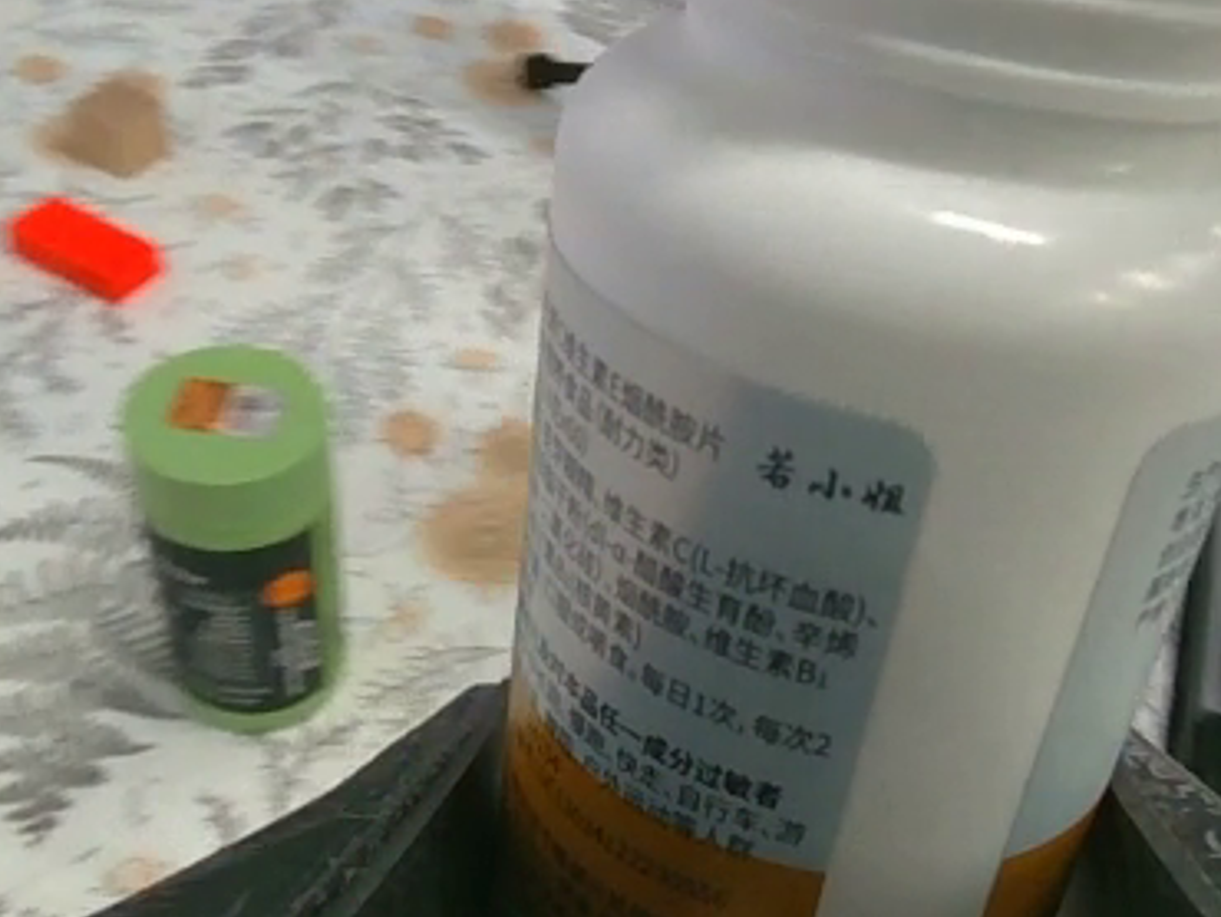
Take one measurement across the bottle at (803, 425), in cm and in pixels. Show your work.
Real size: about 4.4 cm
Endpoints: (539, 382), (1216, 493)
Size in the image = sqrt((1216 - 539)^2 + (493 - 382)^2) = 686 px
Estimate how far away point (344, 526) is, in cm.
47.0
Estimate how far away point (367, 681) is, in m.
0.432
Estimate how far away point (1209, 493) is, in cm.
9.2
